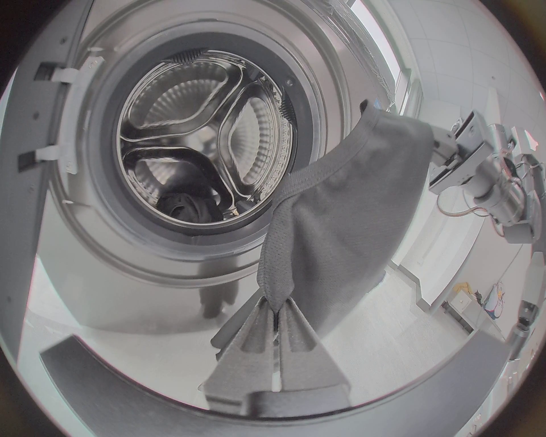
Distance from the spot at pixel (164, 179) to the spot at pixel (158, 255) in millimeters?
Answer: The Euclidean distance from the spot at pixel (158, 255) to the spot at pixel (164, 179) measures 300 mm.
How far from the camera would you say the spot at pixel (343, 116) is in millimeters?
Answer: Along the camera's viewing axis, the spot at pixel (343, 116) is 214 mm out.
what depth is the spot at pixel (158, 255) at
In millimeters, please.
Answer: Relative to the camera, the spot at pixel (158, 255) sits at a depth of 179 mm.
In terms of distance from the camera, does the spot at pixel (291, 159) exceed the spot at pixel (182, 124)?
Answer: No.
